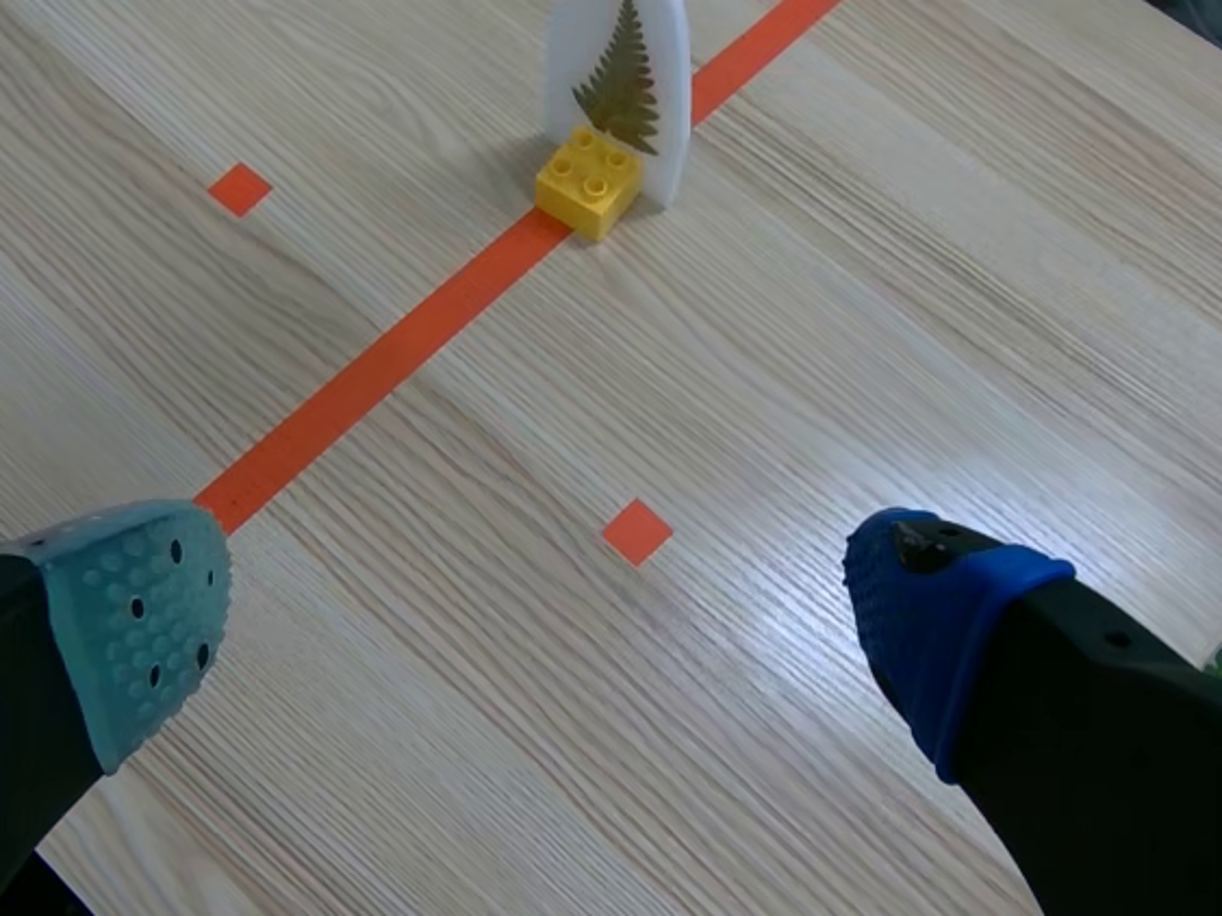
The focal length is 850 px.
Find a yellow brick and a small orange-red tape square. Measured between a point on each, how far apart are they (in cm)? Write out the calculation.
Yellow brick: at (591, 179), depth ≈ 33.5 cm
Small orange-red tape square: at (634, 532), depth ≈ 31.4 cm
Offset across the image ≈ 14.1 cm
Depth offset = 33.5 - 31.4 = 2.1 cm
Total distance = √(offset across the image² + depth offset²) = √(14.1² + 2.1²) = 14.3 cm
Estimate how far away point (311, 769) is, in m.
0.278
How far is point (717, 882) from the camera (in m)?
0.278
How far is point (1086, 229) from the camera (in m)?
0.379
